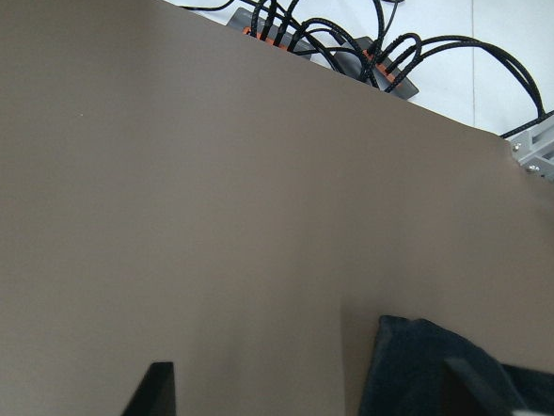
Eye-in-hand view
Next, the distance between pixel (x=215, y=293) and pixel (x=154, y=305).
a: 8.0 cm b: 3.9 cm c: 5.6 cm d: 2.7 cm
b
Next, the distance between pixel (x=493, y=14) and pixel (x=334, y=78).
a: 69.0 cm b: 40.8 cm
b
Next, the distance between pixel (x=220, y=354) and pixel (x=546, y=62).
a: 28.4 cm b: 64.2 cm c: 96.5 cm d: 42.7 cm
b
